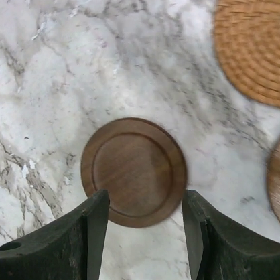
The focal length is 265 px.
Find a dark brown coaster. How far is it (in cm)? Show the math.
Position in the image: (134, 171)
Edges: (97, 130), (172, 213)
Apparent span = √((172 − 97)² + (213 − 130)²) = 112 px
Physical span ≈ 9.0 cm
Depth = focal length × physical span / apparent span = 265 × 9.0 / 112 = 21.3 cm
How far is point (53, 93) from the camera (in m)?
0.22
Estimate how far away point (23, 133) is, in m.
0.24
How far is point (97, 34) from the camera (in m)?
0.20
